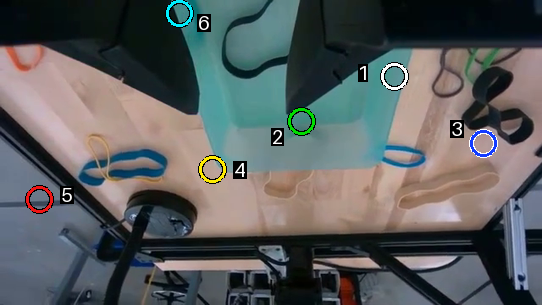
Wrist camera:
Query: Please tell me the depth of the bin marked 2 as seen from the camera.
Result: around 348 mm
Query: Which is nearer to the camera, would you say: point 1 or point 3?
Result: point 1
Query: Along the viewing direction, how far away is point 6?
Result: around 249 mm
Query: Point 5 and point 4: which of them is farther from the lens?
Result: point 5
